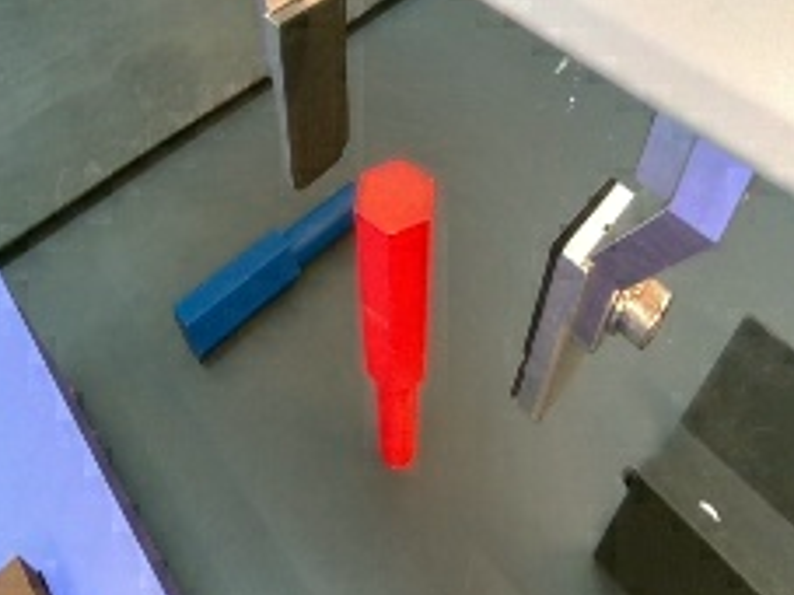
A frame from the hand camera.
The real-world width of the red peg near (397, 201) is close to 2 centimetres.
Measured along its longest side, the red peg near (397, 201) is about 9 centimetres.
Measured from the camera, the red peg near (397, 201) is 14 centimetres away.
